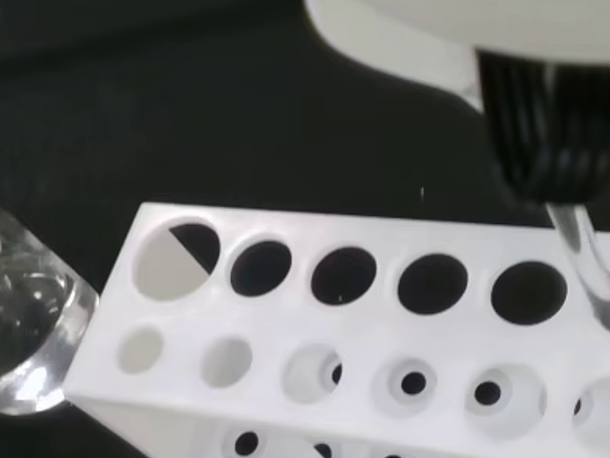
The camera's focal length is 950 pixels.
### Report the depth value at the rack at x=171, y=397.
0.290 m

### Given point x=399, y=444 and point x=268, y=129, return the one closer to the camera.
point x=399, y=444

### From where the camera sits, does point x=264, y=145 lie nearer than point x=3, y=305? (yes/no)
no

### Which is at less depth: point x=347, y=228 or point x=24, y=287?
point x=347, y=228

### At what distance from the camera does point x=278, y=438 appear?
0.360 m

